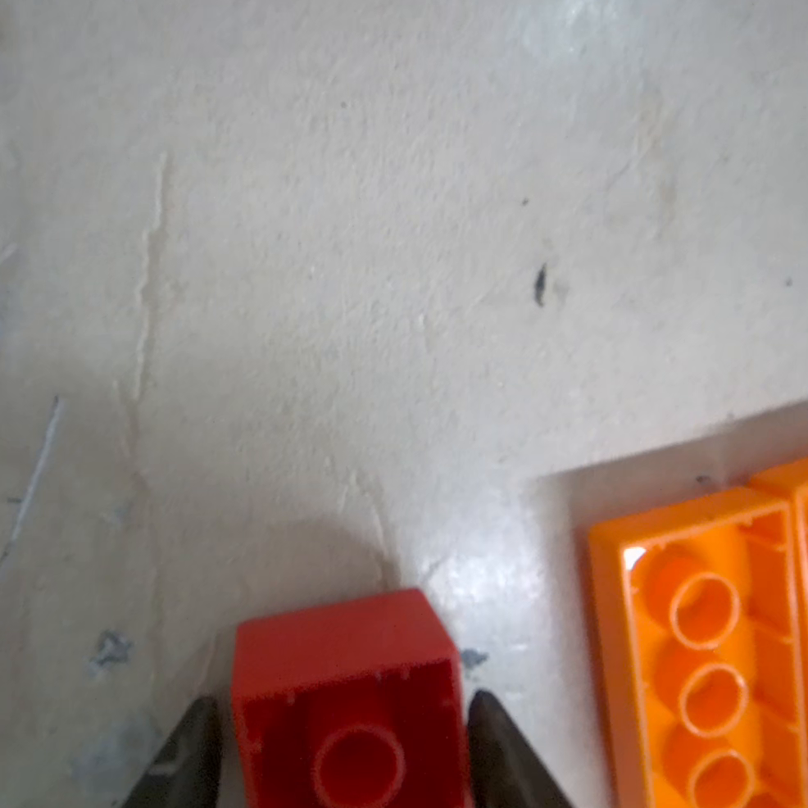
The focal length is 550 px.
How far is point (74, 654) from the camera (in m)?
0.093
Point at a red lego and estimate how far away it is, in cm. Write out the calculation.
Location: (343, 675)
Endpoints: (243, 768), (465, 746)
Span in the image = sqrt((465 - 243)^2 + (768 - 746)^2) = 223 px
Physical span ≈ 3.2 cm
Distance = focal length * physical span / span in the image = 550 * 3.2 / 223 = 7.9 cm
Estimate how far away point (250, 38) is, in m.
0.086
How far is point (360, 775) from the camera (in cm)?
7.7
